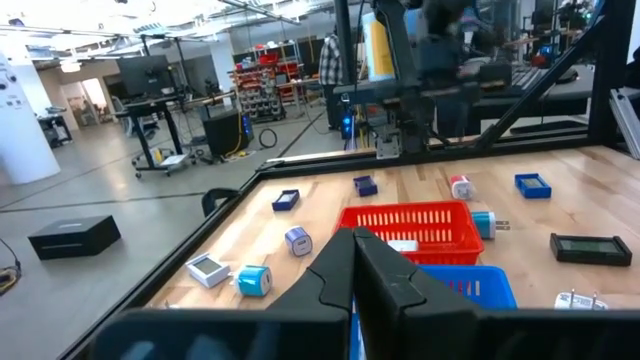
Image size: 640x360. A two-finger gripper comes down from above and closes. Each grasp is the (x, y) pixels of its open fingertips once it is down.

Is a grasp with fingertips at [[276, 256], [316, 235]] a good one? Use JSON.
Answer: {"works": true}

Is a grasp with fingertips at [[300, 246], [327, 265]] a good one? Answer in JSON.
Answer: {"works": false, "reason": "finger_hits_object"}

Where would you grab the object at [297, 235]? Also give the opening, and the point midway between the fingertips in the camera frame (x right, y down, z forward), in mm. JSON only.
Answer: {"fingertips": [[280, 250], [318, 241]], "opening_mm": 56, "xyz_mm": [-33, 89, 455]}

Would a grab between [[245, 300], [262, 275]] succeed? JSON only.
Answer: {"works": true}

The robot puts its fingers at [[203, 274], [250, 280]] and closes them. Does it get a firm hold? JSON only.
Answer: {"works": false, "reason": "finger_hits_object"}

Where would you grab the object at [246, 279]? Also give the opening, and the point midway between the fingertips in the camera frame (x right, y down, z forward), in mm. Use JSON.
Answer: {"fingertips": [[225, 306], [282, 267]], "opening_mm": 84, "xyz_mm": [-80, 123, 386]}

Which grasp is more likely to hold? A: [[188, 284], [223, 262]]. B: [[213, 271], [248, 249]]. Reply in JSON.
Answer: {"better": "A", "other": "finger_hits_object"}

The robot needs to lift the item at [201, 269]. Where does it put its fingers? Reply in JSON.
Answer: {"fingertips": [[186, 285], [225, 261]]}

